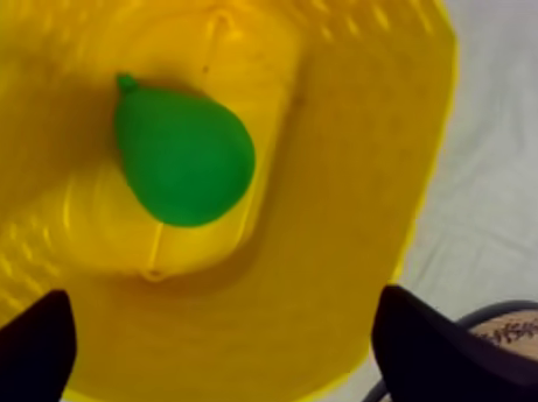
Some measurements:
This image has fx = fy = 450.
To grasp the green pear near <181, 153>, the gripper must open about 0.07 m.
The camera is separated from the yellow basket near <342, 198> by 0.23 m.
